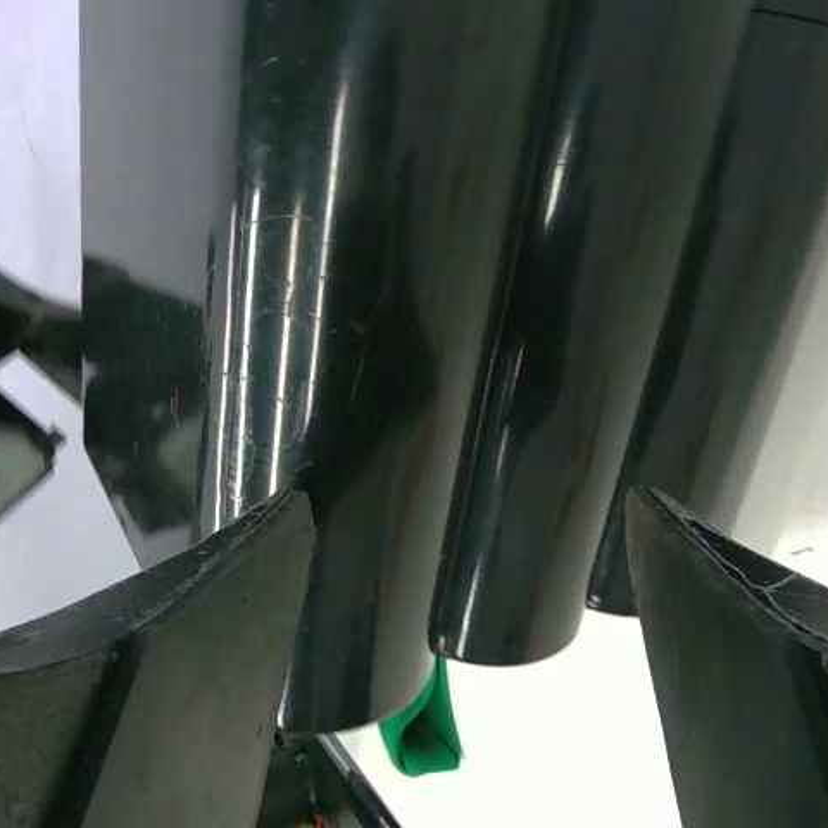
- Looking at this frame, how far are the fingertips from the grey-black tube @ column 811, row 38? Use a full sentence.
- Right now, the grey-black tube @ column 811, row 38 is 0.149 meters from the gripper tips.
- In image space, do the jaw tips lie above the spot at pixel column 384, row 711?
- Yes.
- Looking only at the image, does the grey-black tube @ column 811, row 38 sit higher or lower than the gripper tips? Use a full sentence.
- In the image, the grey-black tube @ column 811, row 38 appears higher than the gripper tips.
